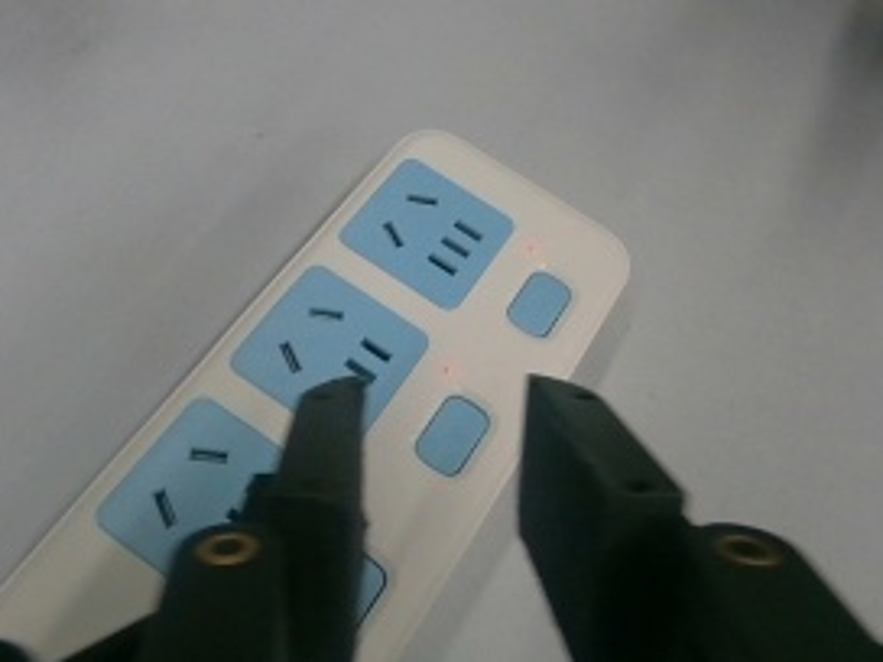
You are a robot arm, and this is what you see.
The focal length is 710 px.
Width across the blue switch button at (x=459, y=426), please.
It's about 1.2 cm across.
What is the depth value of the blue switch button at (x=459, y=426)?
Maybe 15.5 cm.
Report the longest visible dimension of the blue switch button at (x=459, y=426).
I'd say 1.7 cm.
